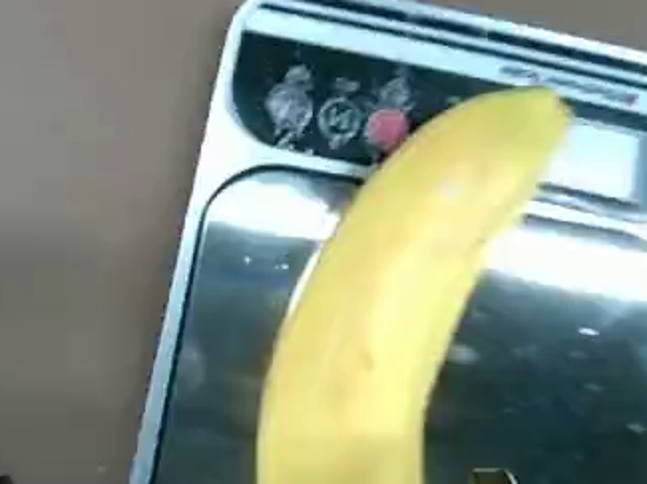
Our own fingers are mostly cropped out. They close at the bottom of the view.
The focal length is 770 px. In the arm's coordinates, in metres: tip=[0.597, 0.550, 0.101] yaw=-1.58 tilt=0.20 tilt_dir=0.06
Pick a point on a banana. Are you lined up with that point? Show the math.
Banana: pixel (377, 363)
Where the gripper would land: (260, 439)
Error right in the image ≈ 0.029 m
Error up in the image ≈ 0.019 m
Image right, in the arm's axes = (cos(yaw), sin(yaw)) = (cos(-1.58), sin(-1.58)) = (-0.009, -1.000)
Image up, in the arm's axes = (-sin(yaw), cos(yaw)) = (1.000, -0.009)
Move = error right × image right + error up × image up = 0.029 × (-0.009, -1.000) + 0.019 × (1.000, -0.009) = (0.019, -0.029) m
Target = tip + move = (0.597, 0.550) + (0.019, -0.029) = (0.616, 0.521) m
Distance to move = √(0.019² + (-0.029)²) = 0.035 m
Lined up (within 0.02 m)? 0.035 ≥ 0.02, so no
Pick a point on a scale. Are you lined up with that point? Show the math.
Scale: pixel (247, 327)
Where the gripper would land: (260, 439)
Error right in the image ≈ -0.005 m
Error up in the image ≈ 0.026 m
Image right, in the arm's axes = (cos(yaw), sin(yaw)) = (cos(-1.58), sin(-1.58)) = (-0.009, -1.000)
Image up, in the arm's axes = (-sin(yaw), cos(yaw)) = (1.000, -0.009)
Move = error right × image right + error up × image up = -0.005 × (-0.009, -1.000) + 0.026 × (1.000, -0.009) = (0.026, 0.005) m
Target = tip + move = (0.597, 0.550) + (0.026, 0.005) = (0.623, 0.555) m
Distance to move = √(0.026² + 0.005²) = 0.026 m
Lined up (within 0.02 m)? 0.026 ≥ 0.02, so no
